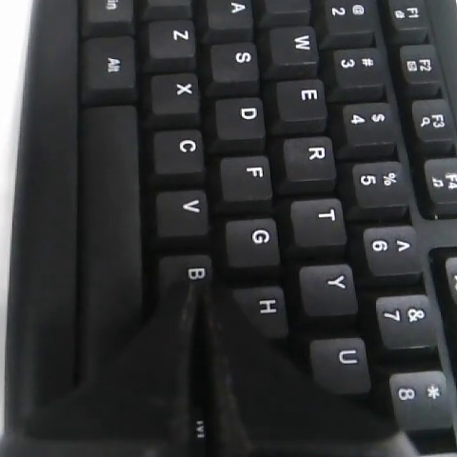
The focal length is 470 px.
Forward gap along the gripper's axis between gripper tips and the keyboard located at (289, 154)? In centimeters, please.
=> 3.3 centimeters
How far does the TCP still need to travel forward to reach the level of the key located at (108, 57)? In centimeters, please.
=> 5.4 centimeters
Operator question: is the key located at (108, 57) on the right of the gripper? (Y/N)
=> N
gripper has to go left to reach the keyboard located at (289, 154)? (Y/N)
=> N
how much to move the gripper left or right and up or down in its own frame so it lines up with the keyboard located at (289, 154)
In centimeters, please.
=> right 2.7 centimeters / up 4.0 centimeters
